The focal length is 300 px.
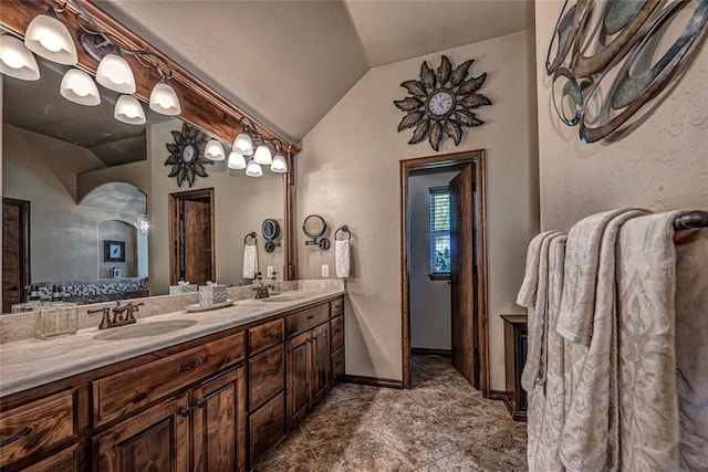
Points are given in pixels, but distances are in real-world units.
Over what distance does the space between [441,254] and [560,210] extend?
2.72 m

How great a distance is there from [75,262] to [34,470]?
0.95 meters

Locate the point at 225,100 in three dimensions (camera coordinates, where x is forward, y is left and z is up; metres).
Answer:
(2.31, 1.00, 1.05)

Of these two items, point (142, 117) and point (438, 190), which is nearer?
point (142, 117)

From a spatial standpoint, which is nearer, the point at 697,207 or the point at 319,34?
the point at 697,207

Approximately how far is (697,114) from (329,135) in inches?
112

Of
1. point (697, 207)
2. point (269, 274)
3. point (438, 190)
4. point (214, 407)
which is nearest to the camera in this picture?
point (697, 207)

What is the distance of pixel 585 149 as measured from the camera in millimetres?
1011

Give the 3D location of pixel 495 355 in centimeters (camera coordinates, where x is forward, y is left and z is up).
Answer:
(262, -124, -105)

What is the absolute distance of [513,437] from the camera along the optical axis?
2029 millimetres

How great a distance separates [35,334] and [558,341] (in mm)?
1953

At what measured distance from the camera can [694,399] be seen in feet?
1.72

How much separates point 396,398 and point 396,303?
82cm

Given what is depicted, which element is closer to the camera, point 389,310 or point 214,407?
point 214,407

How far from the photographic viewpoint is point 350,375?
297cm

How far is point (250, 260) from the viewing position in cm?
267

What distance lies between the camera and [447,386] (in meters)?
2.84

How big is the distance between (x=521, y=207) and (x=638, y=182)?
1.97 metres

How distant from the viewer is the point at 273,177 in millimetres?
2969

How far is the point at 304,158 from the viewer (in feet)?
10.6

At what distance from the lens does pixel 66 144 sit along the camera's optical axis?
1477 mm

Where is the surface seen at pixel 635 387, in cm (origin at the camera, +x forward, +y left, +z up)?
(58, -55, -30)

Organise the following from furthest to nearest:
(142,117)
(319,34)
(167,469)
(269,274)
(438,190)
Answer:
(438,190) → (269,274) → (319,34) → (142,117) → (167,469)
